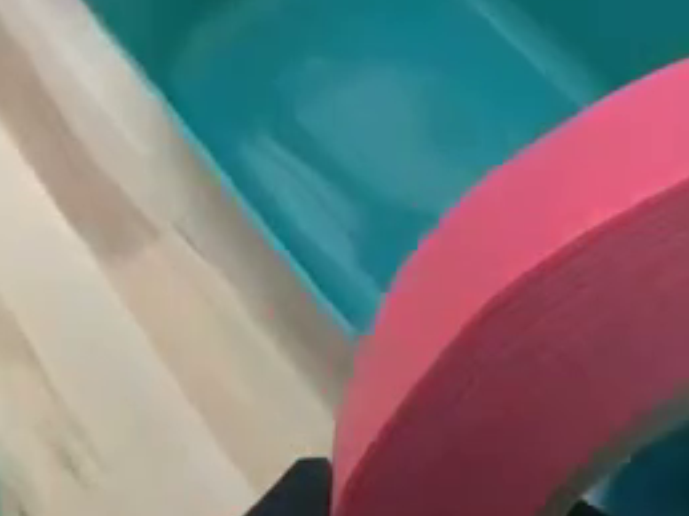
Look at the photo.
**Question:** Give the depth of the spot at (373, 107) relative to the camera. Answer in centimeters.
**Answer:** 40.6 cm.

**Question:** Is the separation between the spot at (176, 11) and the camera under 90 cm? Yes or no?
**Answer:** Yes.

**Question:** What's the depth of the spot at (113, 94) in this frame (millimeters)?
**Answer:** I'd say 429 mm.

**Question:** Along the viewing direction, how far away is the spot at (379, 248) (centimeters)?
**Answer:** The depth is 37.2 cm.

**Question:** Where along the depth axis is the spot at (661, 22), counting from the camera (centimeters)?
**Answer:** Roughly 34.4 cm from the viewpoint.

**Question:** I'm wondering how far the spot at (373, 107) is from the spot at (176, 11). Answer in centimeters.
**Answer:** It comes to 10.2 cm.

